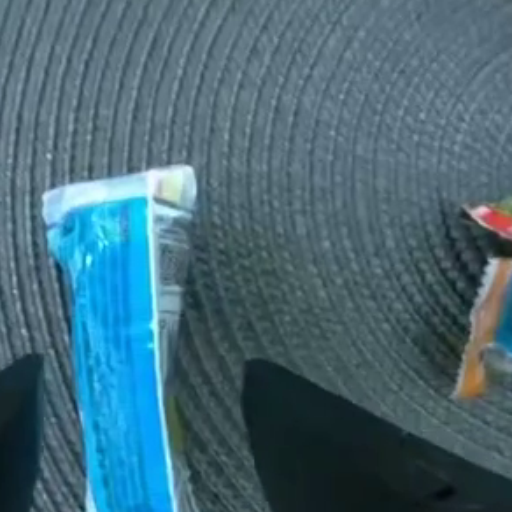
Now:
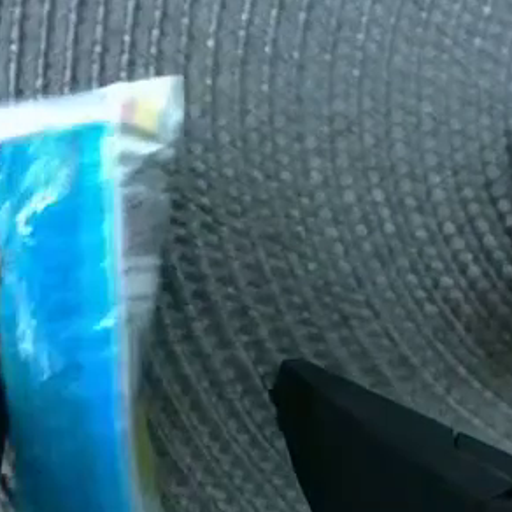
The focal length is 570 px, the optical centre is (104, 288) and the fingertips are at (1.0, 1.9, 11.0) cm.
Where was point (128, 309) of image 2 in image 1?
[163, 320]
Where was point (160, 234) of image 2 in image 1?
[184, 271]
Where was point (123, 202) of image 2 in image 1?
[159, 249]
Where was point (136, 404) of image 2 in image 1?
[167, 389]
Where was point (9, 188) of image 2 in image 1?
[80, 239]
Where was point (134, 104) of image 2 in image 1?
[163, 183]
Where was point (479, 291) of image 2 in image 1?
[423, 314]
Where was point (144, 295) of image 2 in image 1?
[174, 311]
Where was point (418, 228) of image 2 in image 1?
[376, 268]
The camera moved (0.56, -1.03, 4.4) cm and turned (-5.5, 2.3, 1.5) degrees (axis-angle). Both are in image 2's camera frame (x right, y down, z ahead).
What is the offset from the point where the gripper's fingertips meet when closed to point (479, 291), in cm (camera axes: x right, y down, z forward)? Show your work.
Match in image 1: (423, 314)
Lens distortion: small
Corrected for the turn = (423, 314) rotated by (5.5, -2.3, -1.5) degrees = (394, 251)
Parallax in x = 394 − 479 = -85 px
Pixels from centre = 394 − 104 = 290 px
Depth = (focal length × move right − pixels from centre × move ahead) ÷ parallax = (570 × 0.56 − 290 × 4.4) ÷ (-85) = (319.2 − 1276) ÷ (-85) = -956.8 ÷ (-85) = 11.3 cm
Right of the camera = (x − centre x) × depth ÷ focal length = (479 − 104) × 11.3 ÷ 570 = 7.4 cm
Down from the camera = (y − centre y) × depth ÷ focal length = (291 − 288) × 11.3 ÷ 570 = 0.1 cm
Offset = (right, down, depth) − fingertips = (7.4, 0.1, 11.3) − (1.0, 1.9, 11.0) = (6.4, -1.8, 0.3) cm
If I closed now, would that point be between the fingertips? no
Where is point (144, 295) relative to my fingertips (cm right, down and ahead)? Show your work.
Match in image 1: (174, 311)
Lens distortion: small
Corrected for the turn = (174, 311) rotated by (5.5, -2.3, -1.5) degrees = (151, 255)
Parallax in y = 255 − 295 = -40 px
Pixels from centre = 255 − 288 = -33 px
Depth = (focal length × move down − pixels from centre × move ahead) ÷ parallax = (570 × (-1.03) − (-33) × 4.4) ÷ (-40) = (-587.1 − (-145.2)) ÷ (-40) = -441.9 ÷ (-40) = 11.0 cm
Right of the camera = (x − centre x) × depth ÷ focal length = (144 − 104) × 11.0 ÷ 570 = 0.8 cm
Down from the camera = (y − centre y) × depth ÷ focal length = (295 − 288) × 11.0 ÷ 570 = 0.1 cm
Offset = (right, down, depth) − fingertips = (0.8, 0.1, 11.0) − (1.0, 1.9, 11.0) = (-0.2, -1.8, 0.0) cm
If I closed now, would that point be between the fingertips? maybe
